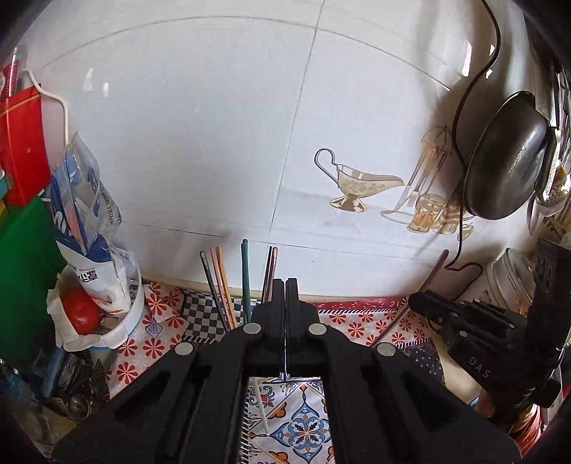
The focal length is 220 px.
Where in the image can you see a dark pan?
(507, 161)

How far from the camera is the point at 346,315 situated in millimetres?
456

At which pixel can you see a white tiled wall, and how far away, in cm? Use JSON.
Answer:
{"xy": [214, 125], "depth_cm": 21.9}

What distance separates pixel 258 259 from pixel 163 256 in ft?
0.580

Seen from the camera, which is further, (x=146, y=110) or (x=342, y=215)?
(x=342, y=215)

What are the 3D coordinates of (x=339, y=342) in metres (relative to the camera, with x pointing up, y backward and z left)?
(-0.041, -0.070, -0.019)

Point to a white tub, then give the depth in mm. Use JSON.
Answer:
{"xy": [125, 321], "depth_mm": 243}

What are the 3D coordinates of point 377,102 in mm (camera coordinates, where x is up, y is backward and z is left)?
(144, -204, -104)

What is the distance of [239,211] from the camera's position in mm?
297

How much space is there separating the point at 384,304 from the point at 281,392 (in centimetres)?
30.0

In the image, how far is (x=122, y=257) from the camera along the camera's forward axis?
298 mm

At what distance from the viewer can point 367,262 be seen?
0.377 metres

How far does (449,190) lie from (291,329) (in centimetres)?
34.3

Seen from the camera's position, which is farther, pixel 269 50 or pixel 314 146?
pixel 314 146

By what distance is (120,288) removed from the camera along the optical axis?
236mm

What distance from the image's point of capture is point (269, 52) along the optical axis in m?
0.169

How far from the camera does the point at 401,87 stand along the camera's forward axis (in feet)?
0.619

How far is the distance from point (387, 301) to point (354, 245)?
0.703ft

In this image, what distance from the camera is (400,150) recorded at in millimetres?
242

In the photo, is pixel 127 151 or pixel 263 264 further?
pixel 263 264
